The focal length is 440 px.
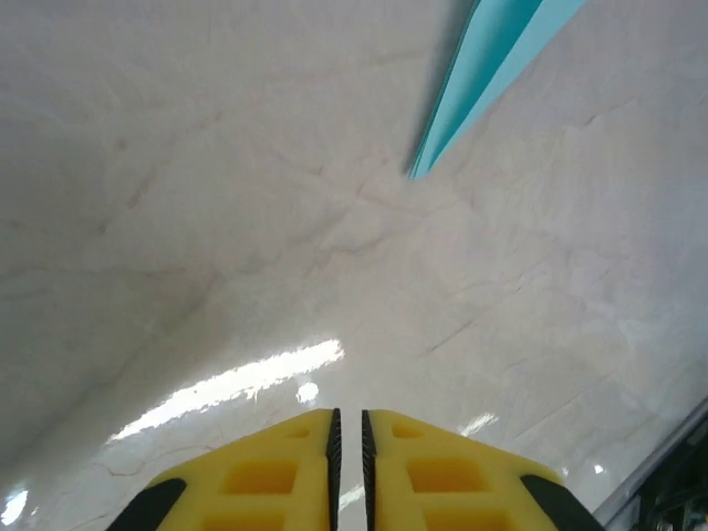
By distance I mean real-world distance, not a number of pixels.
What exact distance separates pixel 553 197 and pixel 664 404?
232 mm

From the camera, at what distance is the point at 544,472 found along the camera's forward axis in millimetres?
63

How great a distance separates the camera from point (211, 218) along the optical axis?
10.6 centimetres

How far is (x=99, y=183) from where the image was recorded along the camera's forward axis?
3.58 inches

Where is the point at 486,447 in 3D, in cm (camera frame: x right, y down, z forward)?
(2.3, 3.0, 7.1)

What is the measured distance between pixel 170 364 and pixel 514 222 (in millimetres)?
140

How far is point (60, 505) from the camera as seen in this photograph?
96 mm

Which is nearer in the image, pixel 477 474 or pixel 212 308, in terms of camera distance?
pixel 477 474

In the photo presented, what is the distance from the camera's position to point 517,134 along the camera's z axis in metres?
0.17

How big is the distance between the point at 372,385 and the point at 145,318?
0.08 m

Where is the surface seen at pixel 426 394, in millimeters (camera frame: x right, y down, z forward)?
(29, 47, 161)

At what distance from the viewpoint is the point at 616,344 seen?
0.25 metres

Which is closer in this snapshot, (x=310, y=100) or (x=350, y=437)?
(x=310, y=100)

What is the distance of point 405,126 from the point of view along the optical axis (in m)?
0.14

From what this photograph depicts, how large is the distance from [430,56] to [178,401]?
12.6 centimetres

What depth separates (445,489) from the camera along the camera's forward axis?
69 millimetres

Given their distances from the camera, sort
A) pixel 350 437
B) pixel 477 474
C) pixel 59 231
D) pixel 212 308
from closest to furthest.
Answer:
pixel 477 474, pixel 59 231, pixel 212 308, pixel 350 437
